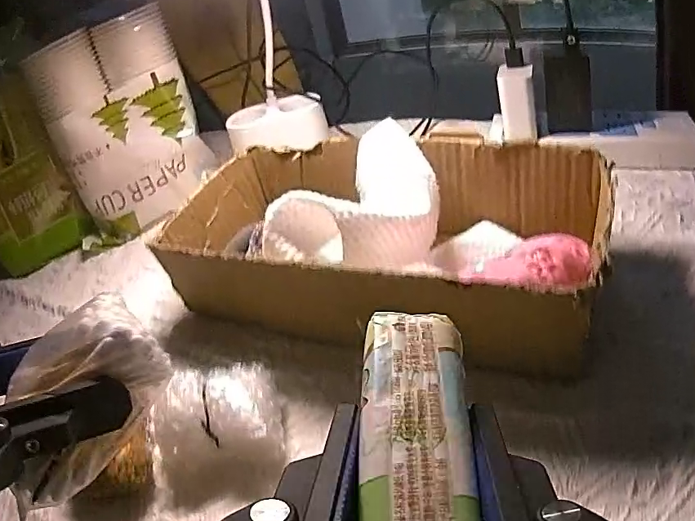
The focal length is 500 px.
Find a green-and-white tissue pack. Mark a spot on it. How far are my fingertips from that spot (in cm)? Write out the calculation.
Where the fingertips would meet: at (416, 423), depth: about 12.9 cm
Green-and-white tissue pack: at (415, 446), depth: about 10.0 cm
Ahead = object depth - fingertip depth = 10.0 - 12.9 = -2.9 cm
Right of the fingertips: about 0.0 cm
Down from the fingertips: about -0.3 cm
Distance = sqrt(ahead^2 + right^2 + down^2) = sqrt((-2.9)^2 + 0.0^2 + (-0.3)^2) = 2.9 cm
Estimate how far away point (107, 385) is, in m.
0.140
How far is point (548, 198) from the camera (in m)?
0.306
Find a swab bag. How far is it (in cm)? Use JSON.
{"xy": [92, 371], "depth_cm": 13.9}
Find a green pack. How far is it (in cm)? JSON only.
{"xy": [4, 158], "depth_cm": 36.7}
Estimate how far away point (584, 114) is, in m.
0.385
